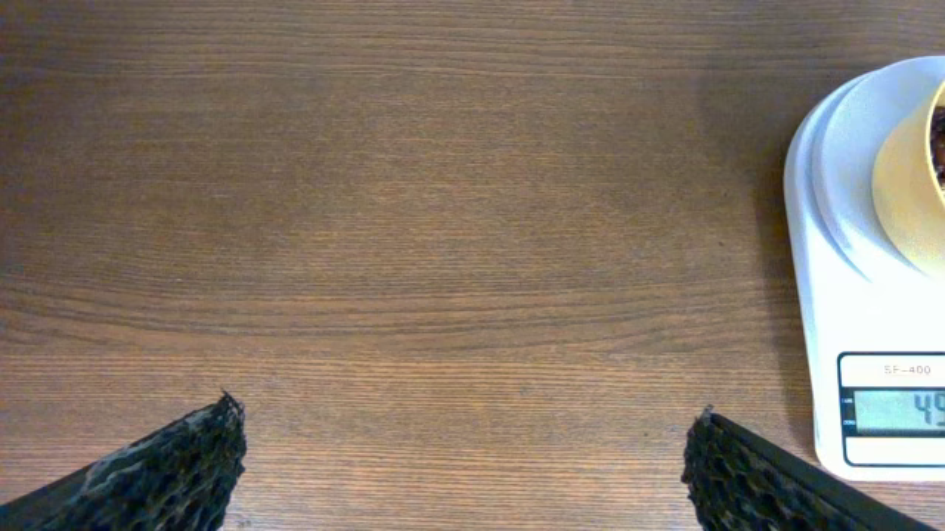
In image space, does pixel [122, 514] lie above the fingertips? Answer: no
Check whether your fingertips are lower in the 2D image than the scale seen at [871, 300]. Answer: yes
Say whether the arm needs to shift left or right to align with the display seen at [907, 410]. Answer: right
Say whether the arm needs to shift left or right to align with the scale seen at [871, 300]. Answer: right
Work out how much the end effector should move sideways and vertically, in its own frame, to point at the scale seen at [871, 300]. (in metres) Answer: right: 0.204, then down: 0.050
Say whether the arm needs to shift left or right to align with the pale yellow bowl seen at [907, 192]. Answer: right
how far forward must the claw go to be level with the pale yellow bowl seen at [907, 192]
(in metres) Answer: 0.140
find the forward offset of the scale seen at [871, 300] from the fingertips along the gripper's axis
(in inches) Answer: 5.5
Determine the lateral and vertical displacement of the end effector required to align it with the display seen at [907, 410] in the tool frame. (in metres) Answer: right: 0.215, then down: 0.095
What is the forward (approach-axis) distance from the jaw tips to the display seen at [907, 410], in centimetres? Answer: 10.9
